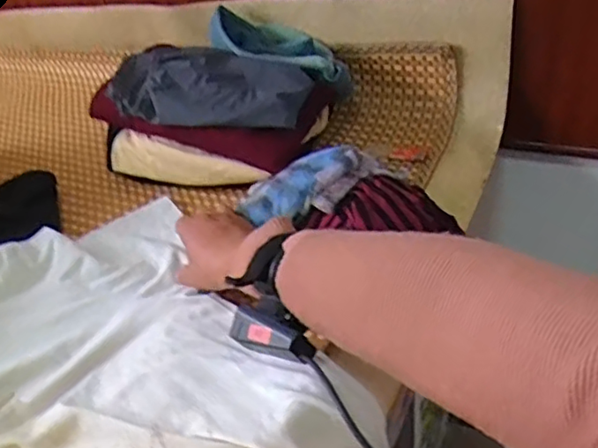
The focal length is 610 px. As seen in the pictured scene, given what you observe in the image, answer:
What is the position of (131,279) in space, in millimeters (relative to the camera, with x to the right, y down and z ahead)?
(-178, 59, 645)

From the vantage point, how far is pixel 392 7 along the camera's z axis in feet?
2.631

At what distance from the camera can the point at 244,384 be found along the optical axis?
1.660 ft

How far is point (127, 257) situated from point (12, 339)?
14.2 cm

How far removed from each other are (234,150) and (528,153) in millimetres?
402

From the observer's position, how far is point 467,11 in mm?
751

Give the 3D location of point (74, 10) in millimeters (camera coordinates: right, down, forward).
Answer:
(-374, -357, 1010)

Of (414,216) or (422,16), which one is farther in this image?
(422,16)

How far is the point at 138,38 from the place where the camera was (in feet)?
3.261

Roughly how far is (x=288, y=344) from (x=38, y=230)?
38.1 cm

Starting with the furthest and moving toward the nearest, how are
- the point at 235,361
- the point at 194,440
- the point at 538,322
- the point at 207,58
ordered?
the point at 207,58, the point at 235,361, the point at 194,440, the point at 538,322

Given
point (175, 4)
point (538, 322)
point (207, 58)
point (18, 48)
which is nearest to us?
point (538, 322)

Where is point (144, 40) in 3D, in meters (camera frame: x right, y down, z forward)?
(-0.253, -0.301, 0.992)

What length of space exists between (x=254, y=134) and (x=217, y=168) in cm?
7.9

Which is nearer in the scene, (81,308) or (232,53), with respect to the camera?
(81,308)

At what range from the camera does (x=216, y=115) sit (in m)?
0.694

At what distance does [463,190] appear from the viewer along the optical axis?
731mm

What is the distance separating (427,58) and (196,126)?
0.316 meters

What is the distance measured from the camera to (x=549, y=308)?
0.280 m

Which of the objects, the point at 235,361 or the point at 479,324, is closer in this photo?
the point at 479,324

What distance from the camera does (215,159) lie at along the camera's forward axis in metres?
0.732

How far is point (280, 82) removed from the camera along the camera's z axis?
71.5 centimetres

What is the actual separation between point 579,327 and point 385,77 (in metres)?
0.633
